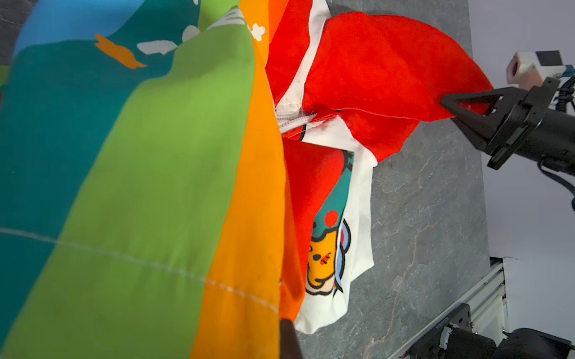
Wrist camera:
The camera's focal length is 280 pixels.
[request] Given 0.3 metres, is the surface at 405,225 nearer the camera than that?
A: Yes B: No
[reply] B
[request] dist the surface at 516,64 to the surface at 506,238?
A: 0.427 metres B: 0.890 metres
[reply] A
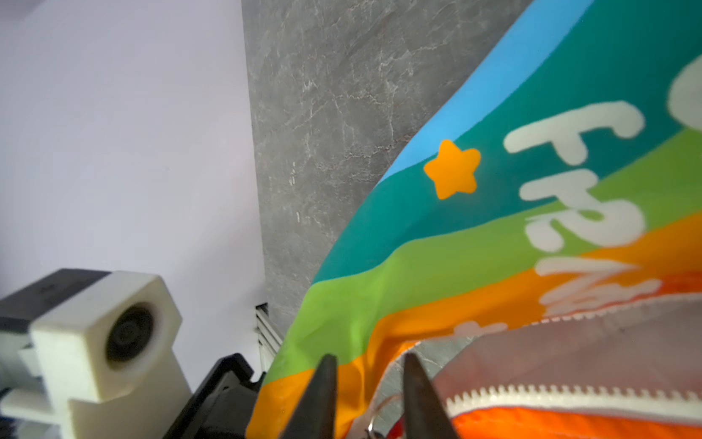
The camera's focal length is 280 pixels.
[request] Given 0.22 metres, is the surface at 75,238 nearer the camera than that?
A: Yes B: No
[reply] B
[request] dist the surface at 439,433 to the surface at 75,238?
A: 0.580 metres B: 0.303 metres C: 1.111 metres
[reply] A
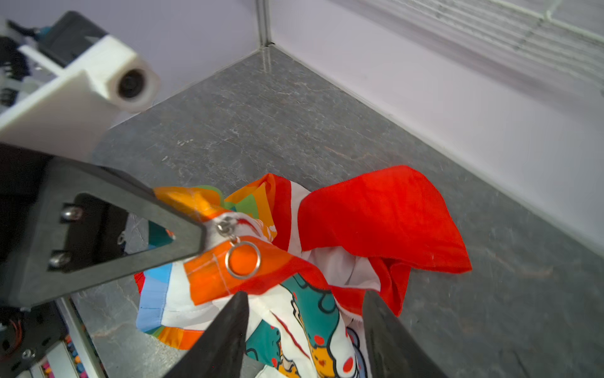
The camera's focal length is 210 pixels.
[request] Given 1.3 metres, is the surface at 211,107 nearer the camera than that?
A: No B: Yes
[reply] B
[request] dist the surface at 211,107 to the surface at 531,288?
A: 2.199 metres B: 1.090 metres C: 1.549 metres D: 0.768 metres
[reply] D
